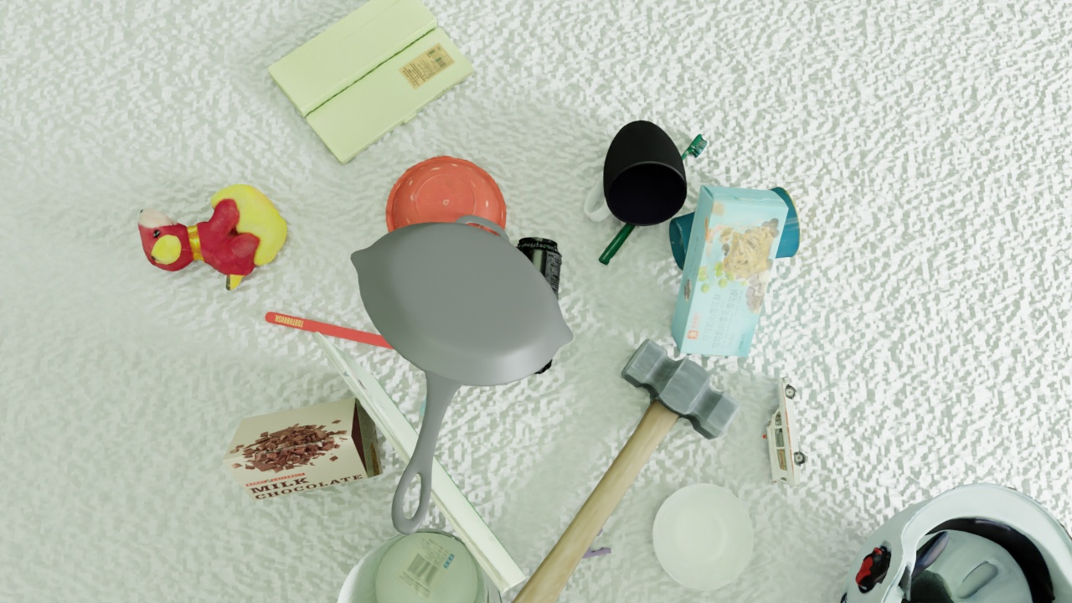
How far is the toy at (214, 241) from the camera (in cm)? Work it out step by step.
Edges: (139, 236), (287, 236)
Actual span ≈ 14.9 cm
Span in the image = 287 - 139 = 148 px
Focal length ≈ 770 px
Distance from the camera = focal length * actual span / span in the image = 770 * 14.9 / 148 = 77.5 cm
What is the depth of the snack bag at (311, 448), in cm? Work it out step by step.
Edges: (223, 463), (377, 434)
Actual span ≈ 13.8 cm
Span in the image = sqrt((377 - 223)^2 + (463 - 434)^2) = 157 px
Distance from the camera = focal length * actual span / span in the image = 770 * 13.8 / 157 = 67.7 cm
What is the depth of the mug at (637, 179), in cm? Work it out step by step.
Edges: (643, 120), (643, 225)
Actual span ≈ 11.3 cm
Span in the image = 225 - 120 = 105 px
Distance from the camera = focal length * actual span / span in the image = 770 * 11.3 / 105 = 82.9 cm
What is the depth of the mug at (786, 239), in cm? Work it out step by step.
Edges: (668, 235), (798, 220)
Actual span ≈ 14.0 cm
Span in the image = sqrt((798 - 668)^2 + (235 - 220)^2) = 131 px
Distance from the camera = focal length * actual span / span in the image = 770 * 14.0 / 131 = 82.3 cm
